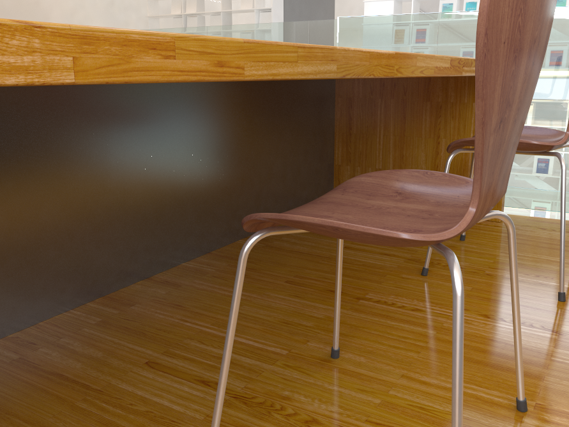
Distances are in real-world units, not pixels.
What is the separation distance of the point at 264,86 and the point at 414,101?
2.16ft

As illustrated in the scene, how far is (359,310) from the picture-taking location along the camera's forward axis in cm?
139

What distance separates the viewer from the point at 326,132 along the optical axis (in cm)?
242

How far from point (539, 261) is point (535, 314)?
433 mm

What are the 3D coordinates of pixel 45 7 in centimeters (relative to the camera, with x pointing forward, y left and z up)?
(1038, 438, 378)

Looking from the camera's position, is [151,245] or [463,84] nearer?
[151,245]

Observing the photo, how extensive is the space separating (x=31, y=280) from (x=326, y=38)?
7003 millimetres

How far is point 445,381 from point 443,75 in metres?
0.71

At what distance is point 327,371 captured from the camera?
111 centimetres

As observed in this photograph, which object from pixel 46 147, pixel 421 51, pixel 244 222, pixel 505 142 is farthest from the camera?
pixel 421 51

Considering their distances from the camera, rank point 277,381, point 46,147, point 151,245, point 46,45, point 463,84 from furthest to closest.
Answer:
1. point 463,84
2. point 151,245
3. point 46,147
4. point 277,381
5. point 46,45

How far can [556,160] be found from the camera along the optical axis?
85.4 inches

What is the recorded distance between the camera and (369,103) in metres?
2.37

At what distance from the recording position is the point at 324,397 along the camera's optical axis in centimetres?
102

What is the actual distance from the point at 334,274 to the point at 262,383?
613 millimetres

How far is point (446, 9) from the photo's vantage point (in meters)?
7.83

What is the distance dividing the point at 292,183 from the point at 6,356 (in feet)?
4.22

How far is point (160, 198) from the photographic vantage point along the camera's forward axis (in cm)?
162

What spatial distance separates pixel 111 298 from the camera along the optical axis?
57.8 inches

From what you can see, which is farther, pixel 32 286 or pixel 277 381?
pixel 32 286

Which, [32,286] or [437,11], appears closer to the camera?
[32,286]

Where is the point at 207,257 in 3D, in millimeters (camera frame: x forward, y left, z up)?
(1793, 242, -138)

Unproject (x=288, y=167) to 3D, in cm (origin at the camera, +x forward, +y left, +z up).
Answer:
(219, -2, 18)
